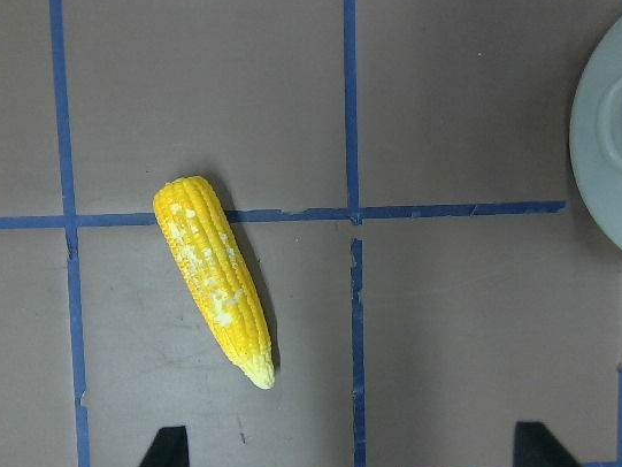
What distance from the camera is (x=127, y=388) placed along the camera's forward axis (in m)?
0.456

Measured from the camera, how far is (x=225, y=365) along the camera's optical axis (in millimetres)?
460

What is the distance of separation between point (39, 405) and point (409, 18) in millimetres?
455

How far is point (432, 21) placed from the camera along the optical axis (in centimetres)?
45.2

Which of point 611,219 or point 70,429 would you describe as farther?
point 70,429

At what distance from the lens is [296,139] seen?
1.482 feet

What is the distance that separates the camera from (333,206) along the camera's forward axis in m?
0.457

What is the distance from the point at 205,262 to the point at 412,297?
7.16 inches

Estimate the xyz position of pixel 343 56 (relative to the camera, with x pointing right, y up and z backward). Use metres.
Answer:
(0.027, 0.147, -0.450)

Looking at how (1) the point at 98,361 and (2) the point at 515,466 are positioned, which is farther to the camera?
(1) the point at 98,361

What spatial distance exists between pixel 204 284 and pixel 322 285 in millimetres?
106

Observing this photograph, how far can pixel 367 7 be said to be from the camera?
44.8cm

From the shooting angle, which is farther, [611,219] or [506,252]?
[506,252]

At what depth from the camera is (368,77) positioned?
0.452 metres

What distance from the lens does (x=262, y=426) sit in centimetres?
46.4

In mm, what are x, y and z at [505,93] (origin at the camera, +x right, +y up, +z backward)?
(166, 119, -459)

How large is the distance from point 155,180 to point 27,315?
0.159 metres

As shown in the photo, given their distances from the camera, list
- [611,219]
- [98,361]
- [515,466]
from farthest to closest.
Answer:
[98,361], [611,219], [515,466]

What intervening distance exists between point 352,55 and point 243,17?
95mm

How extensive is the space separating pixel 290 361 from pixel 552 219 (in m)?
0.260

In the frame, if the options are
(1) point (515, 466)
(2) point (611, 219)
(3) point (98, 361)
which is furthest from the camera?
(3) point (98, 361)

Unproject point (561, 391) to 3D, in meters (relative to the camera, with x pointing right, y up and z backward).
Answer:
(0.224, -0.142, -0.476)

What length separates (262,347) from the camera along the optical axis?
431 millimetres
